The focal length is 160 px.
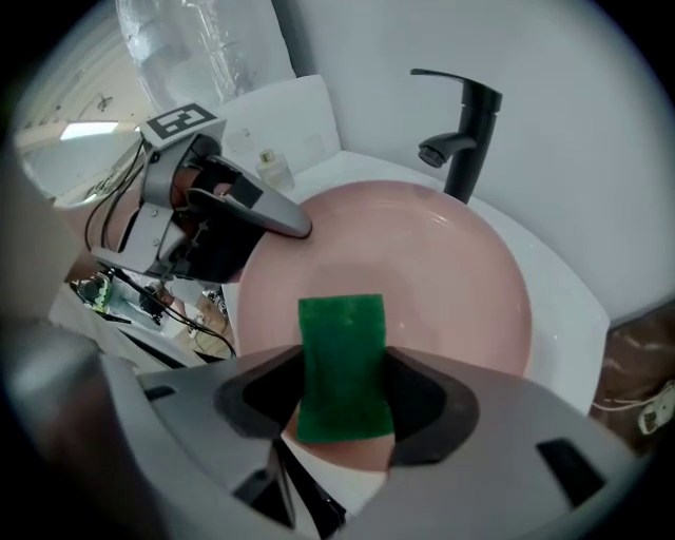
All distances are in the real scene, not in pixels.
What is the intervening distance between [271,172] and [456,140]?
32.4 cm

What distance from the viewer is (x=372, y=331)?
9.6 cm

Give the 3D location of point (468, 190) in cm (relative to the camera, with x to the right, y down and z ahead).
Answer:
(16.7, -10.5, 16.6)

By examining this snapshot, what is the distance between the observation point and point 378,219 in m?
0.167

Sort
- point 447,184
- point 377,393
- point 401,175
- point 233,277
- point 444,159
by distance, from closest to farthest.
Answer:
point 377,393
point 444,159
point 233,277
point 447,184
point 401,175

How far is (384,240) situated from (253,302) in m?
0.137

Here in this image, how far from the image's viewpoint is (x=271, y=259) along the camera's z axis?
13.4 cm

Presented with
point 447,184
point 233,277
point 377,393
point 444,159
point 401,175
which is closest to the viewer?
point 377,393

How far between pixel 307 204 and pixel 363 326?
4.92 inches

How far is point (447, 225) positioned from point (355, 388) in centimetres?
17.9

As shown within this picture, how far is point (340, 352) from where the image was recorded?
9.1 centimetres

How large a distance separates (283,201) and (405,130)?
32.6 cm

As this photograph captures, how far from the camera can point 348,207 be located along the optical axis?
6.52 inches

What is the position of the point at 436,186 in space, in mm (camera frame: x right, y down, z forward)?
(173, -155, 252)

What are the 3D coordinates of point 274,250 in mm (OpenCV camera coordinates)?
(-61, -17, 136)

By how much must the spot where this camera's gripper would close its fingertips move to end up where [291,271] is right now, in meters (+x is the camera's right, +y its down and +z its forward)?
(-0.040, -0.051, 0.037)

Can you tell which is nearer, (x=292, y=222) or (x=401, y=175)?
(x=292, y=222)

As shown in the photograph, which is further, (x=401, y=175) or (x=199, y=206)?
(x=401, y=175)

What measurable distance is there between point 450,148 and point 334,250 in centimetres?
14.9

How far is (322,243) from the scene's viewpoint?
15.8 centimetres

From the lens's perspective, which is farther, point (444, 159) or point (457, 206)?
point (457, 206)

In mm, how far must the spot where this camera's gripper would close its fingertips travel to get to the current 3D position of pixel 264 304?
64

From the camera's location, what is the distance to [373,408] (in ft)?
0.261

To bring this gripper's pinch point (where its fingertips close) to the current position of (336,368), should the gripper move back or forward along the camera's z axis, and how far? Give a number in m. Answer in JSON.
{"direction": "back", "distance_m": 0.019}

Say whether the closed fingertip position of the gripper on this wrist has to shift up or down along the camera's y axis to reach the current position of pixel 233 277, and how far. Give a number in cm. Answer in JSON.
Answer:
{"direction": "up", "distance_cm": 4.5}

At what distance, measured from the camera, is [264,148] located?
31.4 centimetres

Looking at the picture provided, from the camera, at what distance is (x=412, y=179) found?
27.3 centimetres
